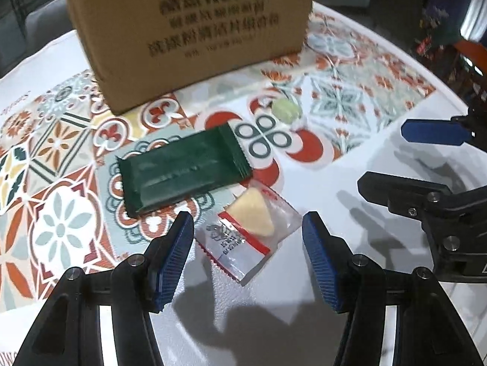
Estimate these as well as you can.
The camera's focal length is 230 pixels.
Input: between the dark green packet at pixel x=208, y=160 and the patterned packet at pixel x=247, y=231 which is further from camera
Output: the dark green packet
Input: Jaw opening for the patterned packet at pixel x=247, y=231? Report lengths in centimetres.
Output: 3.8 cm
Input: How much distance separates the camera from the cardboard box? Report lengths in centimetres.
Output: 14.9 cm
